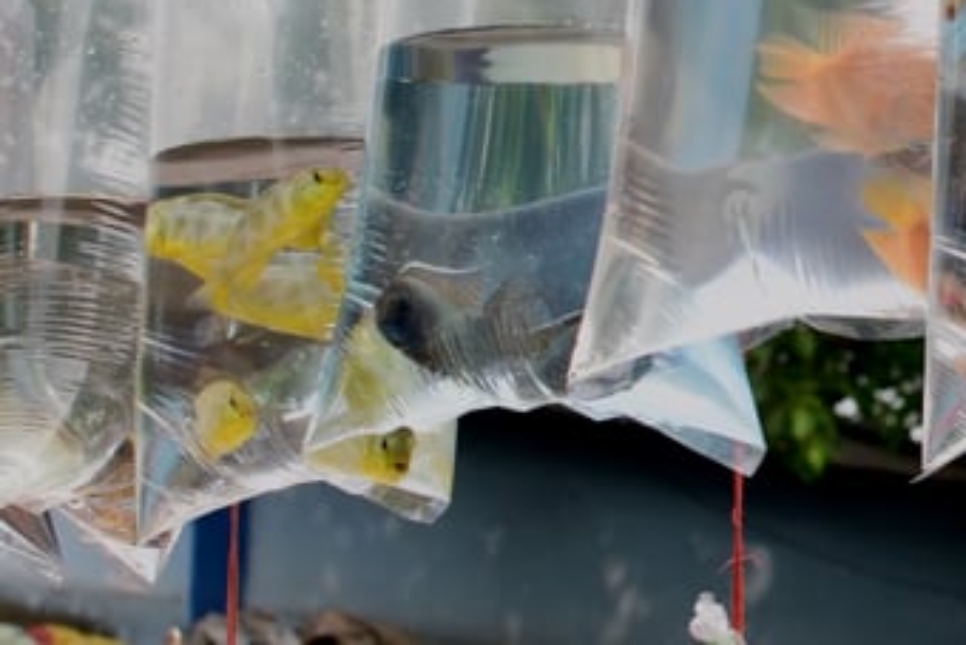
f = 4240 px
is the bag filled with water at column 509, row 98 further away than 100 centimetres from cam
Answer yes or no. -> yes
If I'm looking through this camera, how far away is point column 129, row 146? Spell it out. -> one hundred seventy-nine centimetres
depth of the white and orange fish at column 853, row 83
Spell it out. -> one hundred fifty-two centimetres
How far back from the lens is point column 296, row 356? Spell it out. -> one hundred seventy centimetres
